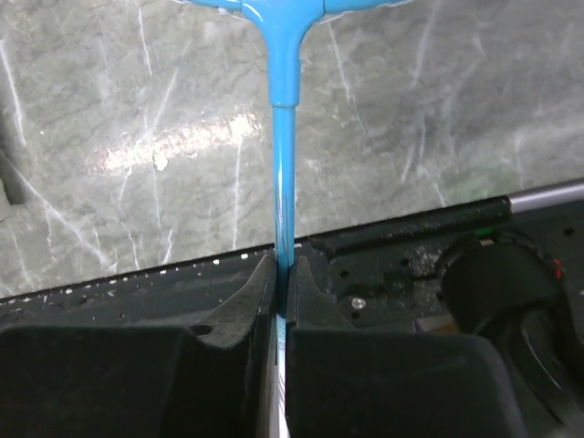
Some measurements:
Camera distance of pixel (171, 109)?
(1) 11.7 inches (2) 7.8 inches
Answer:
2
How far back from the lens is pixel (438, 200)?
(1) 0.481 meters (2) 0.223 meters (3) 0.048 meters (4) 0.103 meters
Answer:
2
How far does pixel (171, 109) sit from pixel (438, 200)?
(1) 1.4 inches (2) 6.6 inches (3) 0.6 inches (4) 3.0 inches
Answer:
2
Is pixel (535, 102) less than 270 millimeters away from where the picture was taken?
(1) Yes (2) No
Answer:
1
